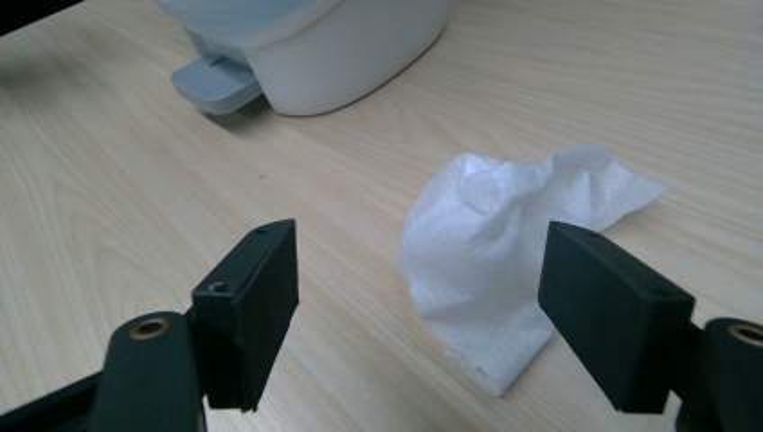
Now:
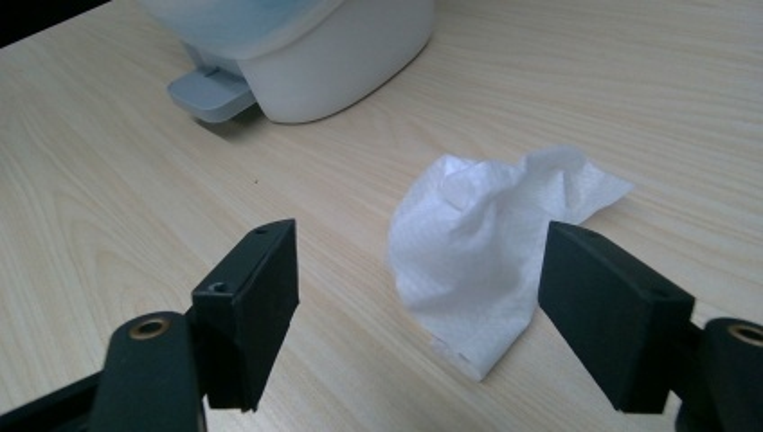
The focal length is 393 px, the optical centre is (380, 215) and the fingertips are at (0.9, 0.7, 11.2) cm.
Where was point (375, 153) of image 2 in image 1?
[387, 149]
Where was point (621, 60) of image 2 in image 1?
[647, 52]
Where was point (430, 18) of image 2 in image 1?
[444, 8]
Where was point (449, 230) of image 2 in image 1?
[469, 236]
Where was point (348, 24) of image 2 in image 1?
[359, 12]
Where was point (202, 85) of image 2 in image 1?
[207, 75]
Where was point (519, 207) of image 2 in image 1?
[542, 210]
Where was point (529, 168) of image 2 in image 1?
[556, 168]
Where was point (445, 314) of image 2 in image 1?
[462, 323]
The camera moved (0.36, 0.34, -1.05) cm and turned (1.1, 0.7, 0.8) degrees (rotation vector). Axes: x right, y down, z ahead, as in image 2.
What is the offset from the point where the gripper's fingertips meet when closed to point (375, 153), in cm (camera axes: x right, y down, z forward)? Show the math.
In image 1: (387, 149)
Lens distortion: small
Without the rotation = (387, 149) rotated by (-1.1, -0.7, -0.8) degrees = (381, 157)
Disparity in x = 381 - 375 = 6 px, too small to triangulate
Depth ~ 24.4 cm
Right of the camera = (x - centre x) * depth / focal length = (375 - 380) * 24.4 / 393 = -0.3 cm
Down from the camera = (y - centre y) * depth / focal length = (153 - 215) * 24.4 / 393 = -3.8 cm
From the fingertips = (right, down, depth) - fingertips = (-0.3, -3.8, 24.4) - (0.9, 0.7, 11.2) = (-1.2, -4.5, 13.2) cm
Would closing now pinch that exact spot? no
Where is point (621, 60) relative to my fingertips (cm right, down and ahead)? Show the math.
In image 1: (647, 52)
Lens distortion: small
Without the rotation = (647, 52) rotated by (-1.1, -0.7, -0.8) degrees = (636, 58)
Disparity in x = 636 - 621 = 15 px
Pixels from centre = 636 - 380 = 256 px
Depth = (focal length * move right - pixels from centre * move ahead) / disparity = (393 * 0.36 - 256 * (-1.05)) / 15 = (141.48 - (-268.8)) / 15 = 410.28 / 15 = 27.4 cm
Right of the camera ~ 17.0 cm
Down from the camera ~ -10.9 cm
From the fingertips = (right, down, depth) - fingertips = (17.0, -10.9, 27.4) - (0.9, 0.7, 11.2) = (16.1, -11.6, 16.2) cm
Would closing now pinch that exact spot? no
